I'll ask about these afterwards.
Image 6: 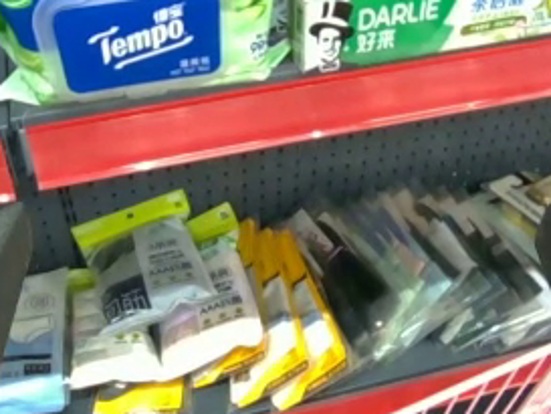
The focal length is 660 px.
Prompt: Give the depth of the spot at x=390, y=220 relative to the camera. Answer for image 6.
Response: 0.88 metres

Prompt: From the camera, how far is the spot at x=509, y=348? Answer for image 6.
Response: 0.78 metres

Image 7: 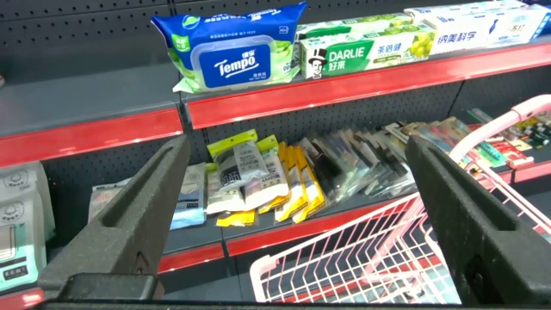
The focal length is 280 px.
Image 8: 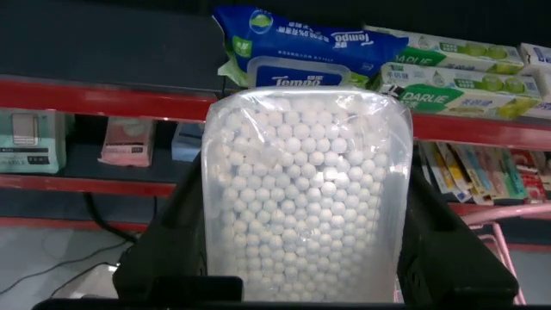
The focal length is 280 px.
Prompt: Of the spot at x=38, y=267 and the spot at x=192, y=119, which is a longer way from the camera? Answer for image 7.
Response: The spot at x=38, y=267

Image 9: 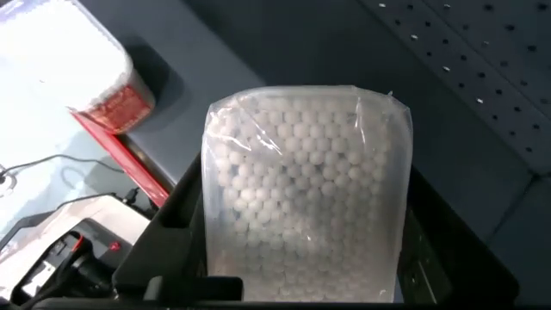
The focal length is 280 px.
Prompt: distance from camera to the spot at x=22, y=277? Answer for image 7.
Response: 0.64 metres

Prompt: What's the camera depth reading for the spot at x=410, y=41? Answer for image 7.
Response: 0.45 metres

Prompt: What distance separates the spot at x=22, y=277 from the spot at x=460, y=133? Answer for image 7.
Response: 1.28 metres

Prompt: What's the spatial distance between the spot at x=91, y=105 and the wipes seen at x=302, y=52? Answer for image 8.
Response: 0.28 metres

